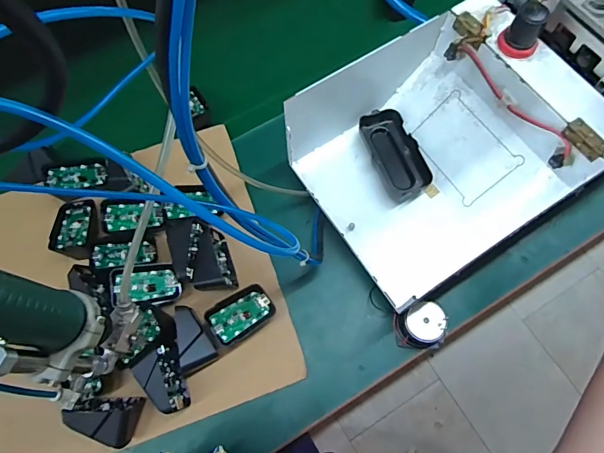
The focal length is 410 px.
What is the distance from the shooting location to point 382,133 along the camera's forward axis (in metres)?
0.494

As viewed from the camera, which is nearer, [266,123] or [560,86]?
[560,86]

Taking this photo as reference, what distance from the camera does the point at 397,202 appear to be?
47.5 cm

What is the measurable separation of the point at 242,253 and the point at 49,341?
0.261m

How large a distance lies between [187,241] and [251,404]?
189 mm

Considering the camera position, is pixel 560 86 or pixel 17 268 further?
pixel 17 268

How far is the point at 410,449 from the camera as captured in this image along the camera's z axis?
103.1 cm

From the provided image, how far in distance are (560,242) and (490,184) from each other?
120 millimetres

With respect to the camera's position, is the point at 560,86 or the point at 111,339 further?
the point at 560,86

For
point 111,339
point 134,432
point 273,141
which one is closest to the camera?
point 111,339

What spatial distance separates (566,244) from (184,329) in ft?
1.448

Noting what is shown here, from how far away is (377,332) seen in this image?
17.93 inches

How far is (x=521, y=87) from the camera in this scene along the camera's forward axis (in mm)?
393

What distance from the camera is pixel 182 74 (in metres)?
0.188

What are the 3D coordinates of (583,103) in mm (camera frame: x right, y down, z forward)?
(259, -114, 375)

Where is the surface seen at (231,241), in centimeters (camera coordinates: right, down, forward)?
(-8.5, 1.8, 48.8)

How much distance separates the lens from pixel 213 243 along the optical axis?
1.478 feet

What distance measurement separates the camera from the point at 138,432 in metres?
0.415

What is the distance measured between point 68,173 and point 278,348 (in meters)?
0.330

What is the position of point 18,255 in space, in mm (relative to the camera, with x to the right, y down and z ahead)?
(-304, 31, 437)

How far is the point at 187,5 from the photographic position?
160 millimetres

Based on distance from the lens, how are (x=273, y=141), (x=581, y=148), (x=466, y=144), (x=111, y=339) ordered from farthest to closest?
1. (x=273, y=141)
2. (x=466, y=144)
3. (x=581, y=148)
4. (x=111, y=339)

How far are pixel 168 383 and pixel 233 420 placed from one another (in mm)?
80
